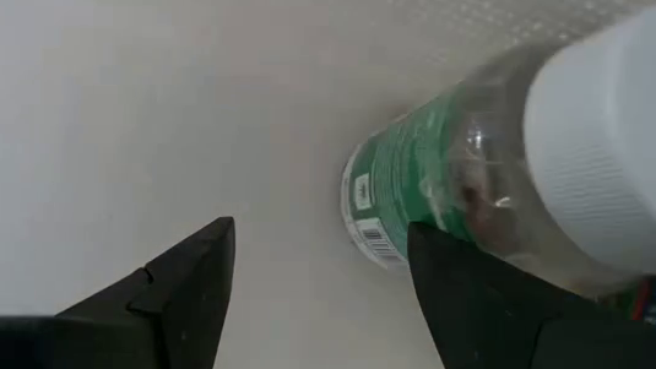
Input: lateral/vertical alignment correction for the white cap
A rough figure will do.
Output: 5cm right and 4cm up in the gripper frame.
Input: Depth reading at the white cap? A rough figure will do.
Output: Maybe 7cm.
